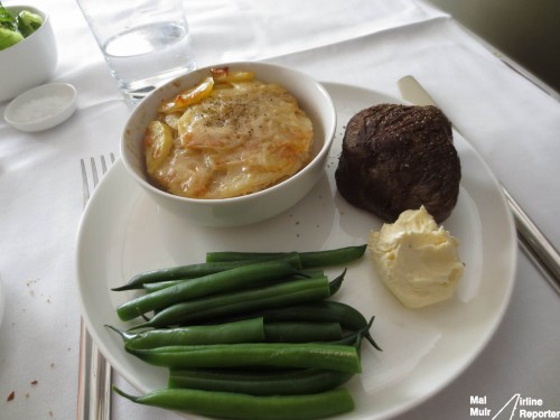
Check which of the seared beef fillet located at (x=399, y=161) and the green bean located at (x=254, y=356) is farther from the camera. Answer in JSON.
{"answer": "seared beef fillet"}
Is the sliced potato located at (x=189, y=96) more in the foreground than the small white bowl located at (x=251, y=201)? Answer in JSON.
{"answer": false}
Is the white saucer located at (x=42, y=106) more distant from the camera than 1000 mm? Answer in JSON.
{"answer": false}
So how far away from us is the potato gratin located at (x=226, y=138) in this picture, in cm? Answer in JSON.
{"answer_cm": 35.8}
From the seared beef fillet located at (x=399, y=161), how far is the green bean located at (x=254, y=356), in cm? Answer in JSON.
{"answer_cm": 13.3}
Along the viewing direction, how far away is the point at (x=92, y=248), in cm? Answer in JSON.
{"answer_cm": 34.8}
